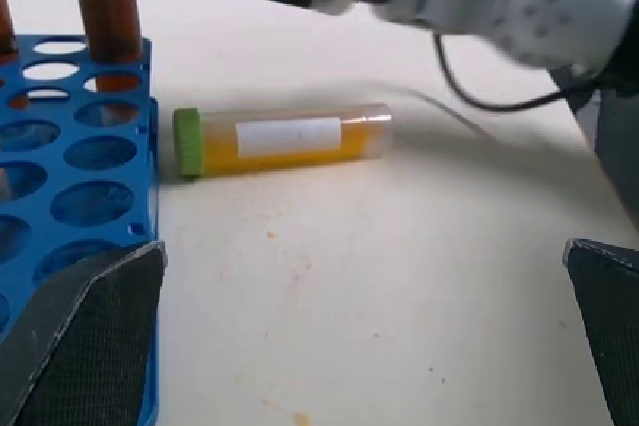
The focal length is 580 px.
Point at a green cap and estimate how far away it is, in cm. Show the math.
Position in the image: (187, 121)
Edge pixels: (186, 108), (191, 176)
Size in the image = sqrt((191 - 186)^2 + (176 - 108)^2) = 68 px
Real size ≈ 3.5 cm
Distance = focal length * real size / size in the image = 580 * 3.5 / 68 = 29.9 cm
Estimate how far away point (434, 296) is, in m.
0.241
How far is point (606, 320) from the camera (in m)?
0.088
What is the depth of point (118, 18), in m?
0.303
